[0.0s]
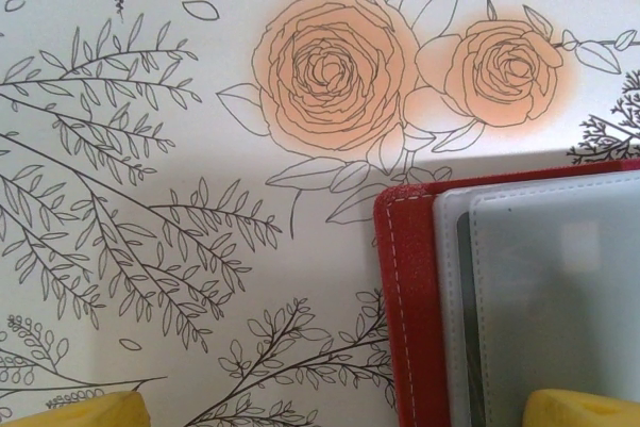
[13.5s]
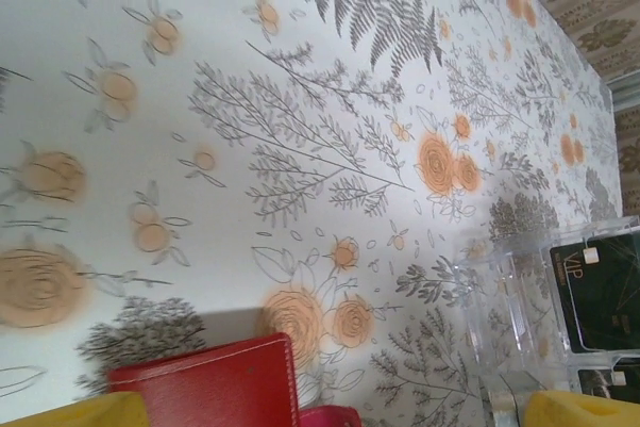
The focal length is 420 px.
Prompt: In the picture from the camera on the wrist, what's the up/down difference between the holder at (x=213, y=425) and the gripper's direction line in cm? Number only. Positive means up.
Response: -5.1

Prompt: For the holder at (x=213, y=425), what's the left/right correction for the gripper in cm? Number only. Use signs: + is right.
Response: -5.0

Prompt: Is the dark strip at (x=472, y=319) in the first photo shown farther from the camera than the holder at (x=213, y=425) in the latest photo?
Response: no

